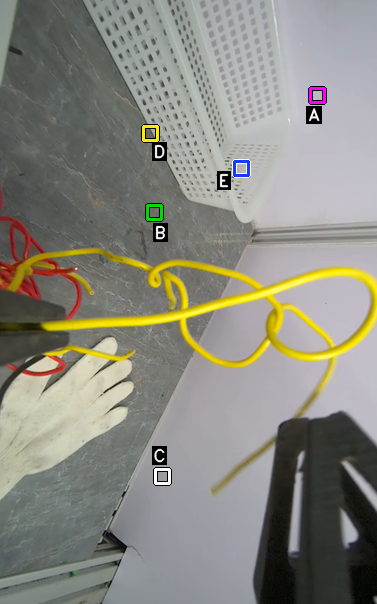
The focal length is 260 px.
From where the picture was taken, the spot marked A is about 44.5 centimeters away.
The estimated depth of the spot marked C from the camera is 45.7 centimeters.
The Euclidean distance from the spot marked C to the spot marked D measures 56.3 centimeters.
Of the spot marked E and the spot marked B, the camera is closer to the spot marked B.
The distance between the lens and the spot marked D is 37.3 centimeters.
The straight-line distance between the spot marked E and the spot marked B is 18.5 centimeters.
